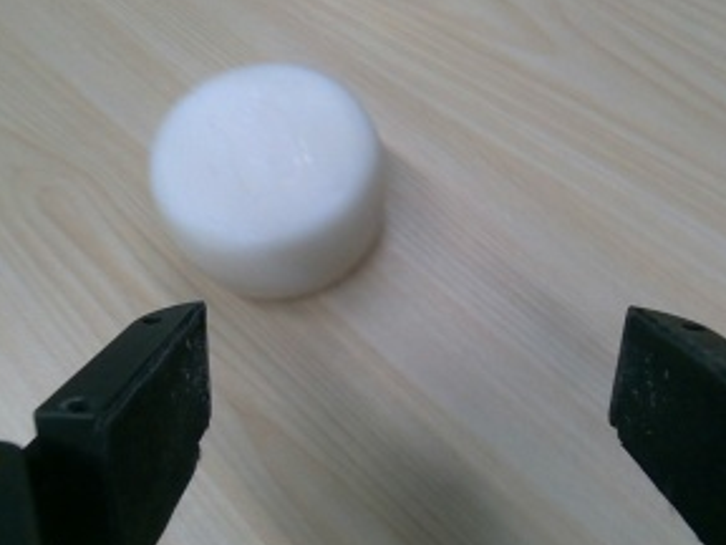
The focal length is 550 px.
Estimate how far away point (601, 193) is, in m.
0.18
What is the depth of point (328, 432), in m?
0.15
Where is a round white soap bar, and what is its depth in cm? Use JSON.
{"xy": [265, 147], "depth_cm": 14.4}
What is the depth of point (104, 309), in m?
0.17
